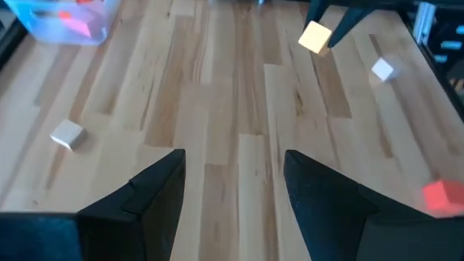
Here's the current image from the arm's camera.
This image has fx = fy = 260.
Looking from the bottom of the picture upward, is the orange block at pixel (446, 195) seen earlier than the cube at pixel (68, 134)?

Yes.

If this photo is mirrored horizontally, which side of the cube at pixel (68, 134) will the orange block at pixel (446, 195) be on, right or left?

Left.

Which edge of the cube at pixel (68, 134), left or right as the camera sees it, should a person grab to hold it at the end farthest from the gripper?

Left.

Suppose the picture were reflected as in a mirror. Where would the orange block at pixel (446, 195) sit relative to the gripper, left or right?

Left.

